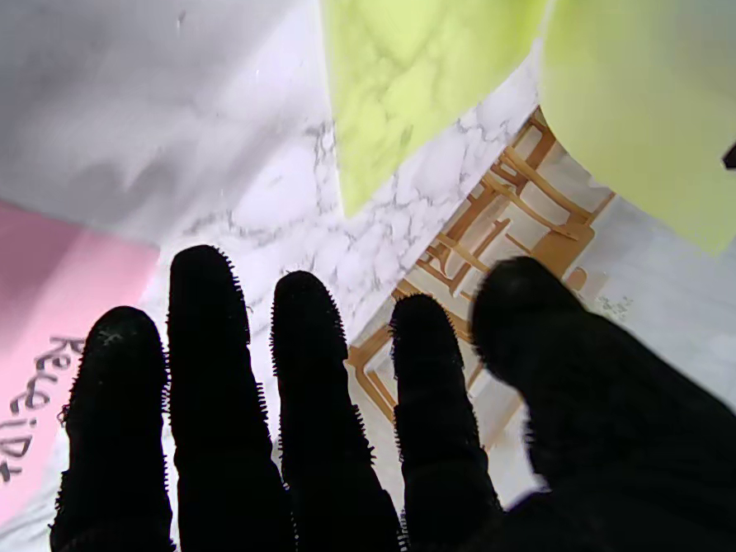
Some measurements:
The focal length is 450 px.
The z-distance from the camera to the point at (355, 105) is twenty-two centimetres.
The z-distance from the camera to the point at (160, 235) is seventeen centimetres.
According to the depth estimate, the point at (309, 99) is nineteen centimetres from the camera.
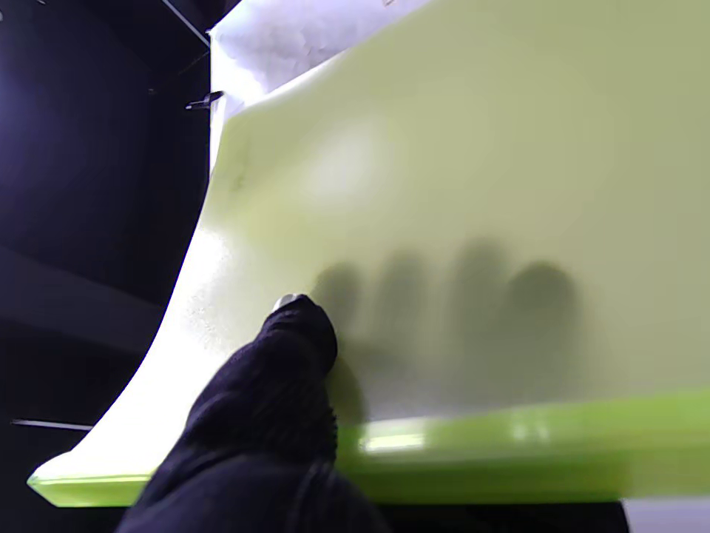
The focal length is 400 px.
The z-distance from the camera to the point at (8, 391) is one hundred seventy-three centimetres.
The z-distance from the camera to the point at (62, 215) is two hundred twenty-two centimetres.
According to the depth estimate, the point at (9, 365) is one hundred seventy-six centimetres from the camera.
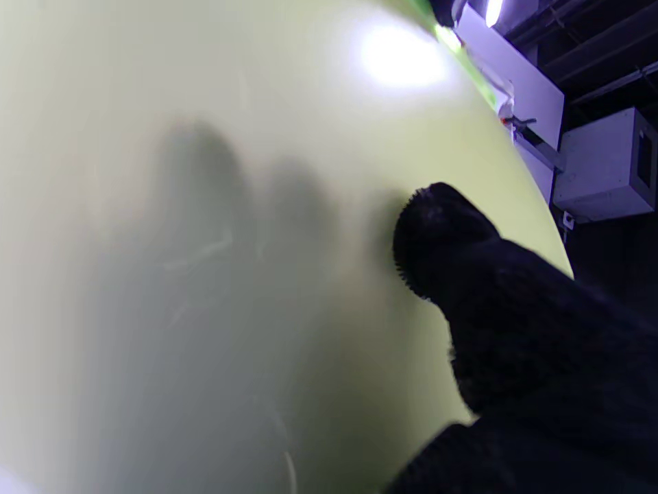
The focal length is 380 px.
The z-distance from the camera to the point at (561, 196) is two hundred thirty-six centimetres.
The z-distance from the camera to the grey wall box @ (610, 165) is two hundred seventeen centimetres.
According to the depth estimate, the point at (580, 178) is two hundred twenty-nine centimetres from the camera.
